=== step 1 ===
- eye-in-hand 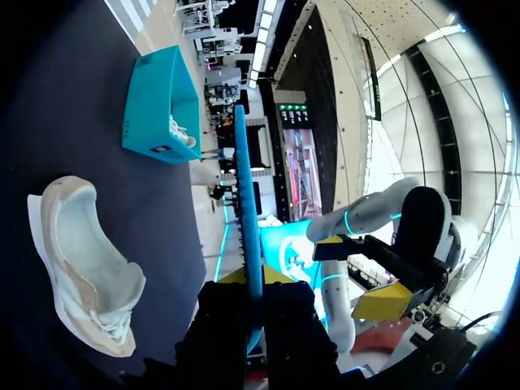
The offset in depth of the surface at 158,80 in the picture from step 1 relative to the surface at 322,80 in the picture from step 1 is -479 cm.
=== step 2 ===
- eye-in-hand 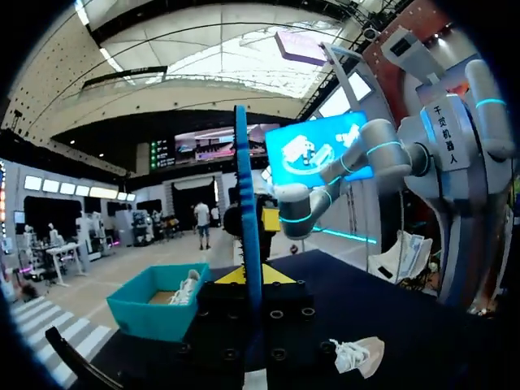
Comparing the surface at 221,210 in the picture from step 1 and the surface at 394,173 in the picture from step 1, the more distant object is the surface at 221,210 in the picture from step 1.
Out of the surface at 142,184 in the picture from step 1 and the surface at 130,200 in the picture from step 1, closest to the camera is the surface at 130,200 in the picture from step 1.
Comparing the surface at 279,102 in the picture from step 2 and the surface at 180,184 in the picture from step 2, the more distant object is the surface at 180,184 in the picture from step 2.
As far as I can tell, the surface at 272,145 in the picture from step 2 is 163 cm from the camera.
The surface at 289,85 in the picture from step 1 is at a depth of 636 cm.
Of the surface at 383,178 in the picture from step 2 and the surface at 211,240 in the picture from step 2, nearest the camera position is the surface at 383,178 in the picture from step 2.
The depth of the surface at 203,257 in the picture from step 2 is 402 cm.
